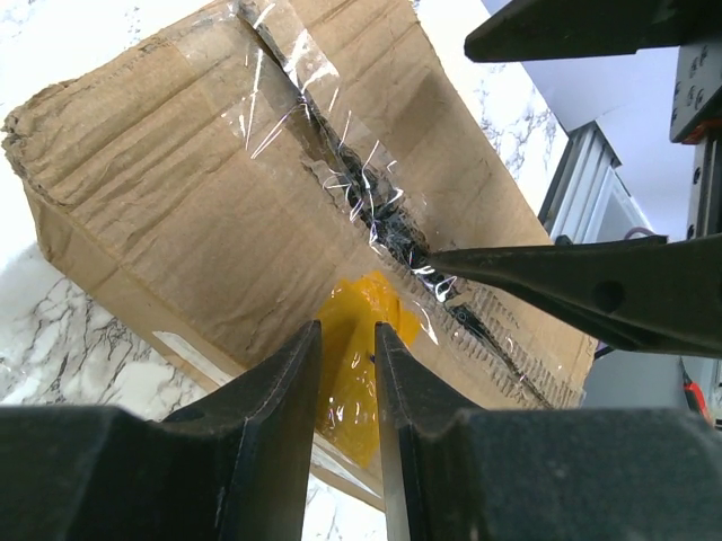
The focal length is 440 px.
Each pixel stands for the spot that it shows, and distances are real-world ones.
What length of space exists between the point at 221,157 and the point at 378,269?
67 millimetres

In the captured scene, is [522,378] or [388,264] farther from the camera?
[522,378]

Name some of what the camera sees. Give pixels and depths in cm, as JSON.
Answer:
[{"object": "yellow sticker", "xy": [350, 338], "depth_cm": 15.4}]

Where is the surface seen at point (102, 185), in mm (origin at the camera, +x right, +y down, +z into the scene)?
(-69, -24, 115)

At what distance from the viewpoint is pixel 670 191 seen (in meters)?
0.69

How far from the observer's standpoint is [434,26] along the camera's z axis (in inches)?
19.00

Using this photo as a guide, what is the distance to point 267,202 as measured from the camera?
0.14 metres

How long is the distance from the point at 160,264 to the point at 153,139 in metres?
0.04

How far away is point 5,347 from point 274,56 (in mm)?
218

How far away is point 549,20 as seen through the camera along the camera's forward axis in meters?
0.16

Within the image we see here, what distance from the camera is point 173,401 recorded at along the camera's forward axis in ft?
0.93

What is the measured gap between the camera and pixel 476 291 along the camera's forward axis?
0.20 meters

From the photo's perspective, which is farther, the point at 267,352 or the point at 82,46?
the point at 82,46

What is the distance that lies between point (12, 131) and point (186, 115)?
43 mm

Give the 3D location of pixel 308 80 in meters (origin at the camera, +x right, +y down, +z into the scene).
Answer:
(-0.020, -0.069, 0.156)

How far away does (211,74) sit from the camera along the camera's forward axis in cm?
13.7

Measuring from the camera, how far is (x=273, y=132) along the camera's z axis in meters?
0.15

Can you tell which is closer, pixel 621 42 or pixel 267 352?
pixel 267 352
